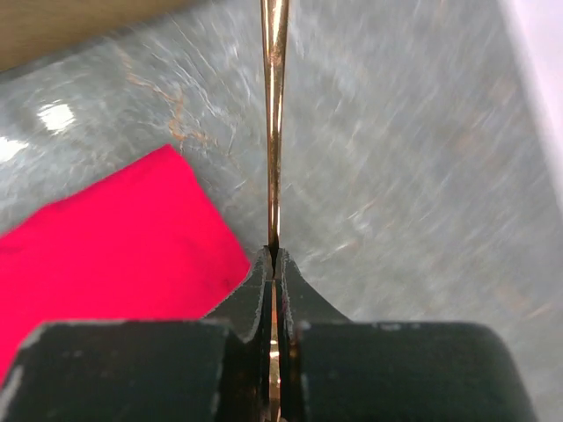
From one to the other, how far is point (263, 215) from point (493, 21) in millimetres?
355

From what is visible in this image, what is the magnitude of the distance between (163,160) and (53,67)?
94 mm

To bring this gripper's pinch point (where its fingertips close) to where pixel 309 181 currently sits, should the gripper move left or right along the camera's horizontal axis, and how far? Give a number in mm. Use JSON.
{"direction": "right", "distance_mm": 28}

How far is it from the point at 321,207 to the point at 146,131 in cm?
15.9

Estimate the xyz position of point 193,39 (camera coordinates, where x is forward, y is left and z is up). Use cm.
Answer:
(26.1, 6.5, 13.2)

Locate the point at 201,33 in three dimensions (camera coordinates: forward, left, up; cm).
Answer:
(26.3, 6.0, 13.7)

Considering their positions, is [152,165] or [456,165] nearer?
[152,165]

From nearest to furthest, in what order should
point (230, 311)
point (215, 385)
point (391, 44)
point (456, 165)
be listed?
point (215, 385) < point (230, 311) < point (391, 44) < point (456, 165)

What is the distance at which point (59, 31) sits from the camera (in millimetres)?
209

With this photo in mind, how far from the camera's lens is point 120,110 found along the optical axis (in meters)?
0.24

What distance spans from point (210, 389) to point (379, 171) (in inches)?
12.87

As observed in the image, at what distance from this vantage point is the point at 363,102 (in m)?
0.33

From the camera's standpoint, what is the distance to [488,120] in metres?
0.40

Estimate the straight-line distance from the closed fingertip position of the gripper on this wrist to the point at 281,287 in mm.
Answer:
46

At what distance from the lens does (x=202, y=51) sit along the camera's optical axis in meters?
0.26

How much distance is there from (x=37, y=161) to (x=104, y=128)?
4.7 centimetres

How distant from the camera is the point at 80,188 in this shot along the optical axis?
23.6cm

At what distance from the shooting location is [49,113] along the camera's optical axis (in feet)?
0.74

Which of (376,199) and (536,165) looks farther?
(536,165)

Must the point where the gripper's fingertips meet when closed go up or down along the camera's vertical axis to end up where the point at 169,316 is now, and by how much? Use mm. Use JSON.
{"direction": "down", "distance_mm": 51}

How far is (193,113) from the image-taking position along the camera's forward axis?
0.864 feet

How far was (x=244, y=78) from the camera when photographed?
0.912ft

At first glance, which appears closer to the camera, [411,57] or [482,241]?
[411,57]

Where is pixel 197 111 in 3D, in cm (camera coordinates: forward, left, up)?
(26.5, 6.3, 7.8)

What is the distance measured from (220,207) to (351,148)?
0.445 ft

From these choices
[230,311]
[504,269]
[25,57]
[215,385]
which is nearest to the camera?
[215,385]

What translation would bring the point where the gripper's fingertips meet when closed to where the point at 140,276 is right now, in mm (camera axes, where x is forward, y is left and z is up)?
(77, 90, -22)
